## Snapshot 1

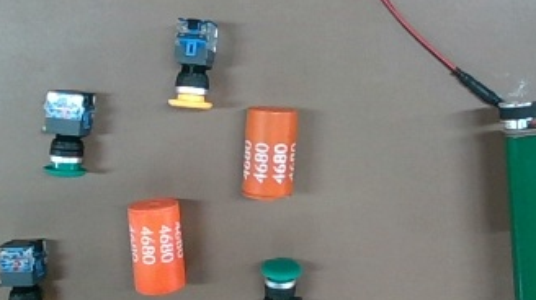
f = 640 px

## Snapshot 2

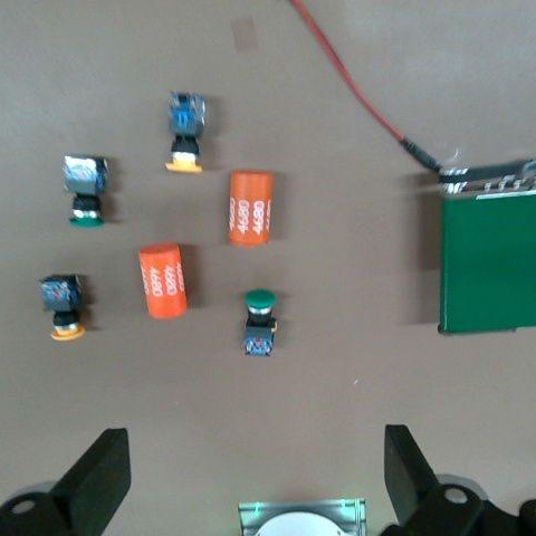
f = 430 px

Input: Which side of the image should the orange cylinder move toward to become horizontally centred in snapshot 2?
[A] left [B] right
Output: B
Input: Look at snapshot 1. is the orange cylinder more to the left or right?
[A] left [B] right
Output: A
